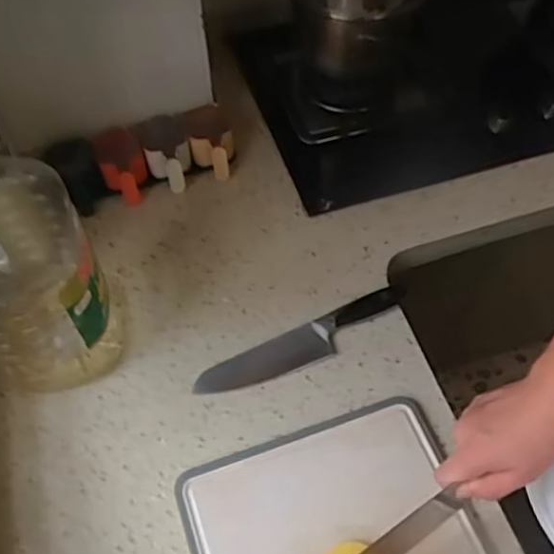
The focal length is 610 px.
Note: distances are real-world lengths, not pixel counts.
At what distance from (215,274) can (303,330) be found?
0.474 feet

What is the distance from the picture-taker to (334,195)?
3.711 feet

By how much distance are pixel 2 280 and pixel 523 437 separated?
47.8 cm

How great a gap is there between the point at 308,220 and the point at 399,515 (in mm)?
414

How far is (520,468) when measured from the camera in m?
0.515

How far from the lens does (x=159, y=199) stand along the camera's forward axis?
0.883 m

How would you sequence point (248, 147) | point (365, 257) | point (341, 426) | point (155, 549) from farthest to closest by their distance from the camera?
point (248, 147) → point (365, 257) → point (341, 426) → point (155, 549)

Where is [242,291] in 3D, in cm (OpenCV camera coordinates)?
(-4.5, 1.9, 80.3)

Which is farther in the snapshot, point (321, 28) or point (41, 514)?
point (321, 28)

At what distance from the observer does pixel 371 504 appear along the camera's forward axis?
64.1 centimetres

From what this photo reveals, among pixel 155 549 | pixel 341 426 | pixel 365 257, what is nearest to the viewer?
pixel 155 549

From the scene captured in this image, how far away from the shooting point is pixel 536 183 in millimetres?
881

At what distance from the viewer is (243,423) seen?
69.7 centimetres

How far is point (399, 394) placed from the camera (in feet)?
2.365

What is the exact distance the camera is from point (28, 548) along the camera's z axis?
0.623 metres

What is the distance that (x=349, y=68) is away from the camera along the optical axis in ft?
2.905

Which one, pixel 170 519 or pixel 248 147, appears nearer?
pixel 170 519

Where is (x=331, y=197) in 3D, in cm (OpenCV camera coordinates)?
(10.0, -14.7, 113.4)

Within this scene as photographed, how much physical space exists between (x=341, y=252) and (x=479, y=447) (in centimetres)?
37.1

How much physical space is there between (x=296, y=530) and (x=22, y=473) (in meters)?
0.309

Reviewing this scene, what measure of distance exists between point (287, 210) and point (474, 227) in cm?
26.2

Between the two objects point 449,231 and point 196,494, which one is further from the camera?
point 449,231

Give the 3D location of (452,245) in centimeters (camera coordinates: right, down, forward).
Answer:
(24.7, -4.4, 86.5)
